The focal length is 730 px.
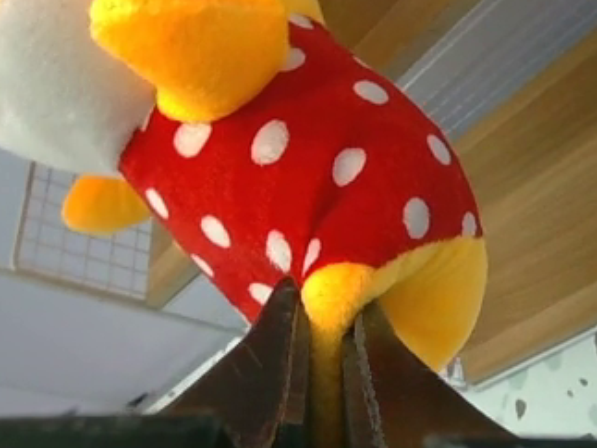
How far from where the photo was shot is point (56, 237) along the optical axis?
0.371 metres

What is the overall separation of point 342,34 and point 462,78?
10.78 inches

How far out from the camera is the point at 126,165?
165 mm

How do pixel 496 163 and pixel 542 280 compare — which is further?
pixel 496 163

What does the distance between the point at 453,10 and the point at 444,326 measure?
0.126 metres

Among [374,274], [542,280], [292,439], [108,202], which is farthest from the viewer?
[542,280]

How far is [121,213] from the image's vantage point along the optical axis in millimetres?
328

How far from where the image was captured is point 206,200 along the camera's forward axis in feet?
0.474

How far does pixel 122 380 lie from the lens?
954 mm

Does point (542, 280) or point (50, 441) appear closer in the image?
point (50, 441)

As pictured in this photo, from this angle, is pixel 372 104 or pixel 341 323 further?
pixel 372 104

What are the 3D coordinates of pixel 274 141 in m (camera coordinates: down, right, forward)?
(-0.015, -0.004, 0.135)

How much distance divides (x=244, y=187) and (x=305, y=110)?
0.018m

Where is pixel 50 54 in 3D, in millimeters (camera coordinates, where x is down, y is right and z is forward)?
(-34, -50, 149)

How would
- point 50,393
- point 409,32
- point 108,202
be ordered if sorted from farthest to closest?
point 50,393 > point 108,202 > point 409,32

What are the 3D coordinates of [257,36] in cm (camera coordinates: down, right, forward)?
(-3.3, -0.7, 12.9)

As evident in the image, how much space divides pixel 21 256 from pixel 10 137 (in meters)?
0.205

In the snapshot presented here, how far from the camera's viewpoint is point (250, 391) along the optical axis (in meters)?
0.089

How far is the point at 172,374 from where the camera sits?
0.939 metres

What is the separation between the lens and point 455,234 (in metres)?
0.128

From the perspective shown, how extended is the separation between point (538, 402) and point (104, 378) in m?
0.642

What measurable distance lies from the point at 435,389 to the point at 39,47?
0.107 meters

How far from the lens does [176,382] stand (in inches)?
36.68
